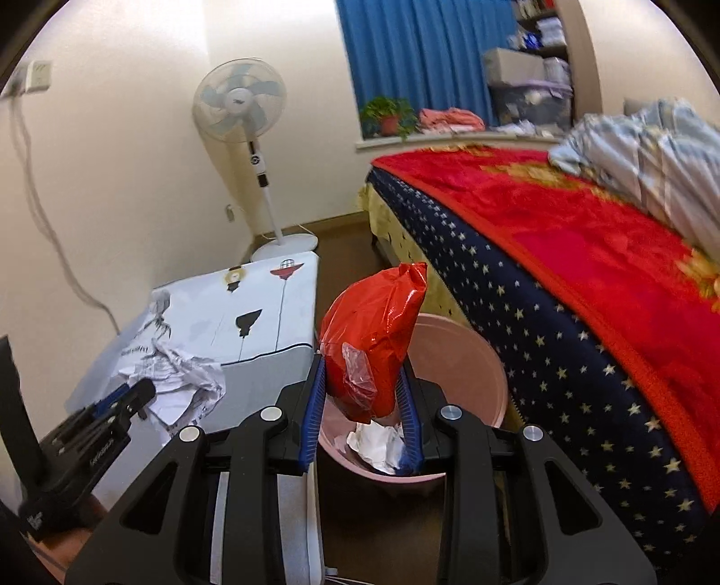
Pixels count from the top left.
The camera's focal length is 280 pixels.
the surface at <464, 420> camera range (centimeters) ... 6.9
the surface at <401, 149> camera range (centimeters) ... 149.0
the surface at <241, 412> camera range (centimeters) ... 30.7
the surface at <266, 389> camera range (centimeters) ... 33.5
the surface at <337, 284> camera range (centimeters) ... 118.3
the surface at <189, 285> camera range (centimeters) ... 61.3
